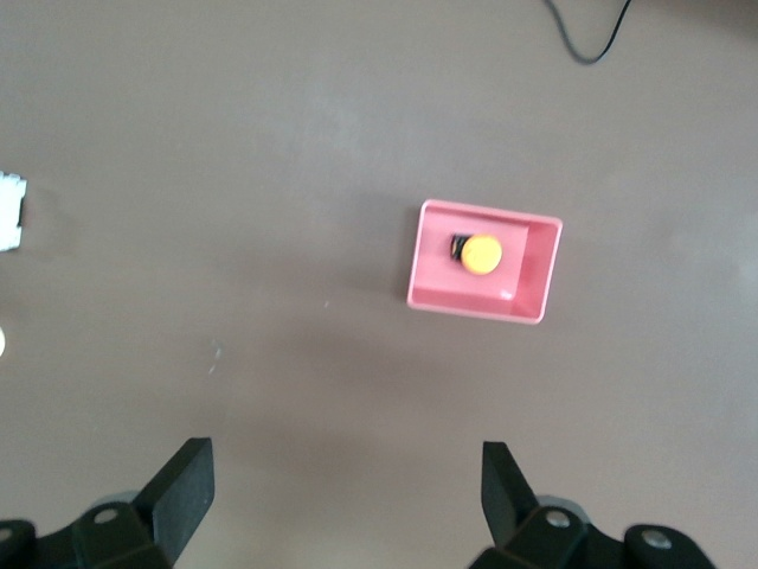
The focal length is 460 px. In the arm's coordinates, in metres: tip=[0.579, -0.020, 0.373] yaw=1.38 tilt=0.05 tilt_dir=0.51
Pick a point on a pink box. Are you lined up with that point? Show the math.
Pink box: at (512, 293)
Going straight down, the gripper lands at: (358, 287)
Gap right in the image: about 0.181 m
Gap up in the image: about -0.009 m
Image right, in the arm's axes = (cos(yaw), sin(yaw)) = (cos(1.38), sin(1.38)) = (0.190, 0.982)
Image up, in the arm's axes = (-sin(yaw), cos(yaw)) = (-0.982, 0.190)
Move = gap right * image right + gap up * image up = 0.181 * (0.190, 0.982) + (-0.009) * (-0.982, 0.190) = (0.043, 0.176) m
Goal = tip + move = (0.579, -0.020) + (0.043, 0.176) = (0.622, 0.156) m
Length of the move = sqrt(0.043^2 + 0.176^2) = 0.181 m
Lined up (within 0.02 m)? 0.181 >= 0.02, so no
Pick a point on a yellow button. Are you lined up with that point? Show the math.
Yellow button: at (482, 251)
Going straight down, the gripper lands at: (358, 287)
Gap right in the image: about 0.126 m
Gap up in the image: about 0.046 m
Image right, in the arm's axes = (cos(yaw), sin(yaw)) = (cos(1.38), sin(1.38)) = (0.190, 0.982)
Image up, in the arm's axes = (-sin(yaw), cos(yaw)) = (-0.982, 0.190)
Move = gap right * image right + gap up * image up = 0.126 * (0.190, 0.982) + 0.046 * (-0.982, 0.190) = (-0.021, 0.132) m
Goal = tip + move = (0.579, -0.020) + (-0.021, 0.132) = (0.558, 0.112) m
Length of the move = sqrt((-0.021)^2 + 0.132^2) = 0.134 m
Lined up (within 0.02 m)? 0.134 >= 0.02, so no
